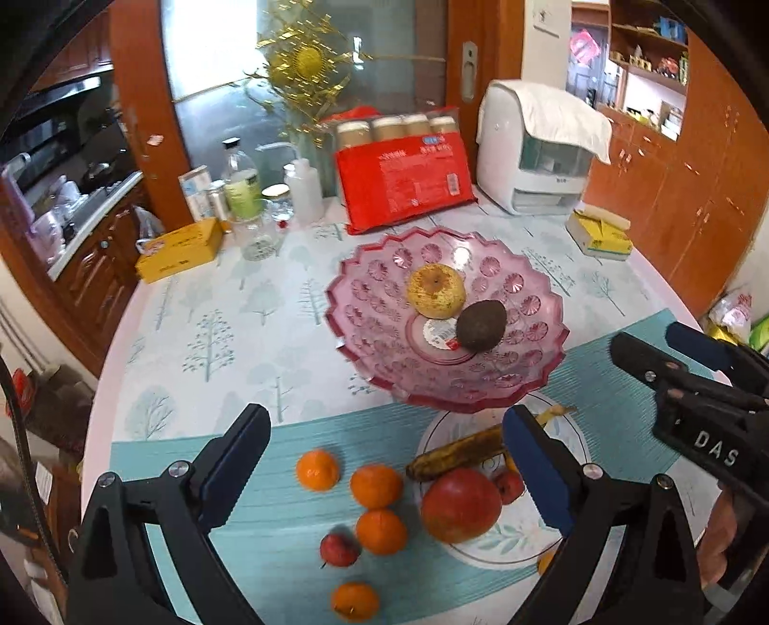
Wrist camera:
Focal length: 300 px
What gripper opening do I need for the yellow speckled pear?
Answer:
It's about 74mm across.
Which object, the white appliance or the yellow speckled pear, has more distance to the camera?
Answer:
I'd go with the white appliance.
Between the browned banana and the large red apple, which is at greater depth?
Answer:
My answer is the browned banana.
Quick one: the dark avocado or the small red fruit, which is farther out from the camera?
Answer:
Probably the dark avocado.
